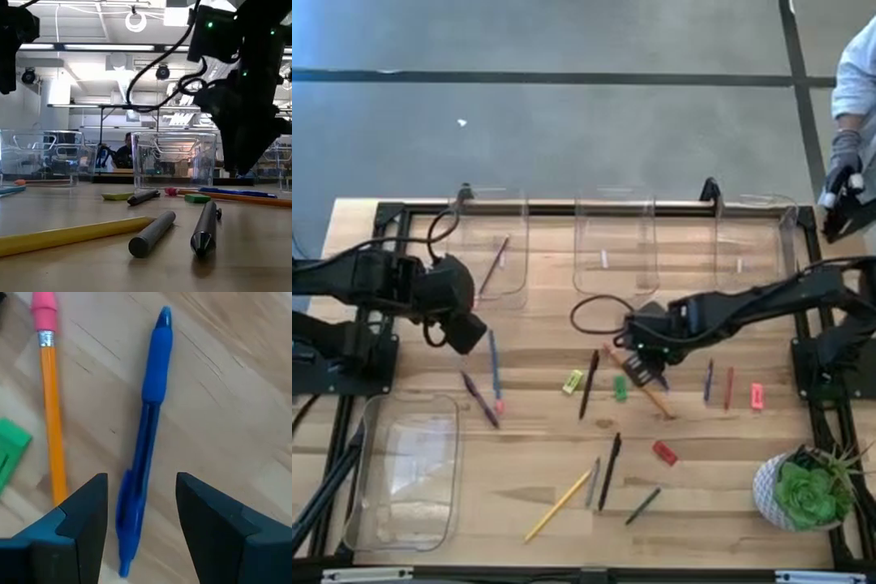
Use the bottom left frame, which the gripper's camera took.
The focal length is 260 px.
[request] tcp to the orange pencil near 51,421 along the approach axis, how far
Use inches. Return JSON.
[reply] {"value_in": 1.4}
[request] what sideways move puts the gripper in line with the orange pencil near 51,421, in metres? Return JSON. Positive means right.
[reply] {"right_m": -0.047}
